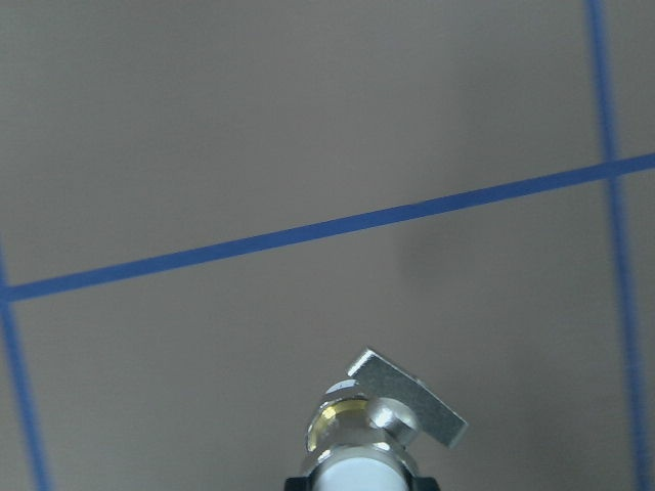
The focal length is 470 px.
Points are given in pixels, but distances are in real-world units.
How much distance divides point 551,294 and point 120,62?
324 mm

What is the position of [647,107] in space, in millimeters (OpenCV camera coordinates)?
(220, -96, 325)

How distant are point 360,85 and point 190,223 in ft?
0.467

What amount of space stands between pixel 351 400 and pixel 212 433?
5.90 inches

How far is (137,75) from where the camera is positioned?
0.299 m

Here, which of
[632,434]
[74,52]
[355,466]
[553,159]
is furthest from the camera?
[632,434]

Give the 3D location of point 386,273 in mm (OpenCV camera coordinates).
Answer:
(40, 18, 321)

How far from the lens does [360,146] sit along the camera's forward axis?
0.313 metres

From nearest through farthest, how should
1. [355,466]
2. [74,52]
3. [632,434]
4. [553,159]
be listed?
[355,466]
[74,52]
[553,159]
[632,434]

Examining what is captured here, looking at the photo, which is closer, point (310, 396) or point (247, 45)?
point (247, 45)

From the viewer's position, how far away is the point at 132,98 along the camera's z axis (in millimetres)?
300

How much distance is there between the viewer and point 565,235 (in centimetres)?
32.8

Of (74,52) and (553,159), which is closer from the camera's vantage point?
(74,52)

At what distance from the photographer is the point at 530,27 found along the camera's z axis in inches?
12.37

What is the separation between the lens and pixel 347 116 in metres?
0.310

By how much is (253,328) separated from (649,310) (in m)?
0.280

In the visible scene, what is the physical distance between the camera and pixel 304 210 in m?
0.313

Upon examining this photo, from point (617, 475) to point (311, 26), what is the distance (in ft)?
1.258

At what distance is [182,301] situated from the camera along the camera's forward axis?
31.2 cm

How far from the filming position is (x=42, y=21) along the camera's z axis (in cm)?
29.2

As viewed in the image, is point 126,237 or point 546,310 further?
point 546,310

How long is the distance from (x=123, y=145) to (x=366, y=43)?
0.169 m

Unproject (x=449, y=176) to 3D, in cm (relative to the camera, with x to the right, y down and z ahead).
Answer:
(8.2, -4.8, 31.9)
